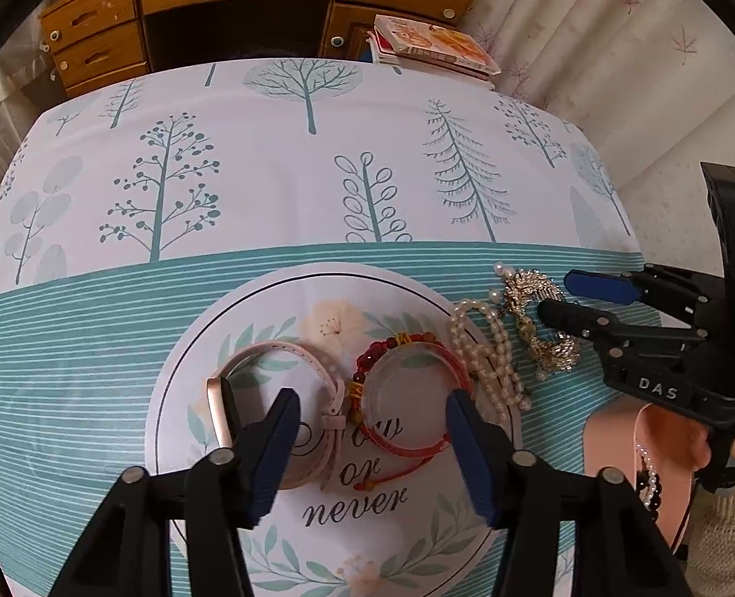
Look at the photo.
Prompt: Tell me which of the pink strap watch seen at (268, 368) and the tree-print cloth seen at (288, 182) is more distant from the lens.
Response: the tree-print cloth

Prompt: Tell me which of the gold rhinestone hair comb seen at (536, 327) and pixel (429, 146) is more distant from the lens.
Response: pixel (429, 146)

Prompt: Tell me which of pixel (298, 131) and pixel (120, 362) is more distant from the lens.
Response: pixel (298, 131)

